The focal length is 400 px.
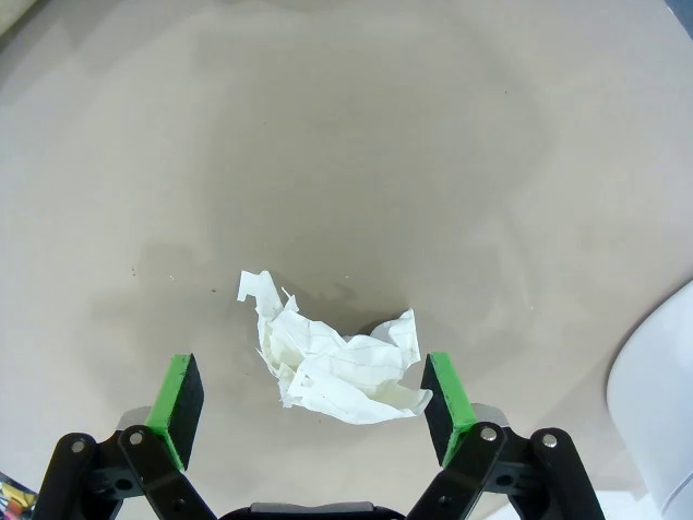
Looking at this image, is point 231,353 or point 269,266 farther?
point 231,353

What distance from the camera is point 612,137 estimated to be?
0.428ft

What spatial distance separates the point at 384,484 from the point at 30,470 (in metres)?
0.339

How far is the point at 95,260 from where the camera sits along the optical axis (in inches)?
5.89

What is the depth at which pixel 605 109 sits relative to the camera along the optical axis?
125mm

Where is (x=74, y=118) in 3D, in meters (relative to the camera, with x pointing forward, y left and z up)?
(0.119, 0.103, 0.054)

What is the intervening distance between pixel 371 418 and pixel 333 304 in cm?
5.0

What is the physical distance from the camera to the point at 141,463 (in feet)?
0.255

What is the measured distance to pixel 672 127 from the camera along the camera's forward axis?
127mm

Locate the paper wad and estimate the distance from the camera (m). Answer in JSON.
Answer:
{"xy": [341, 370], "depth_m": 0.147}

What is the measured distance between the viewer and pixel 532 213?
147 mm

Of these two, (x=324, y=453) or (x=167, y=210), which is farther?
(x=324, y=453)

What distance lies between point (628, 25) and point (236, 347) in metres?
0.219

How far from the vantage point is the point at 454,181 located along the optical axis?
0.458 feet

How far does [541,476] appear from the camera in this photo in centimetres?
8.1

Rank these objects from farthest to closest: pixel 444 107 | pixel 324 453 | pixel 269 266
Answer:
1. pixel 324 453
2. pixel 269 266
3. pixel 444 107

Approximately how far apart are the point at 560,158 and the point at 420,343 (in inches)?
3.96

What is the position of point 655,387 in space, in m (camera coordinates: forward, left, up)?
(0.155, -0.161, -0.065)
